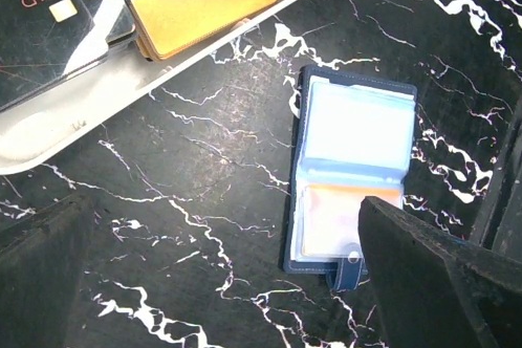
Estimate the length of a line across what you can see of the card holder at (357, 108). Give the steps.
True size ≈ 16.5 cm
Edge pixels: (339, 289), (360, 76)
Apparent size = √((360 - 339)² + (289 - 76)²) = 214 px
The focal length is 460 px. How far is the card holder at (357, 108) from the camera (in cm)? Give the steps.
Depth = focal length · true size / apparent size = 460 · 16.5 / 214 = 35.5 cm
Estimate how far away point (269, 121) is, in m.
0.338
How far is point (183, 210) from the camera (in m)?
0.317
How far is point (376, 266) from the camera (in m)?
0.133
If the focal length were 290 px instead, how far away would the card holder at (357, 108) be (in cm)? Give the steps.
Depth = focal length · true size / apparent size = 290 · 16.5 / 214 = 22.4 cm
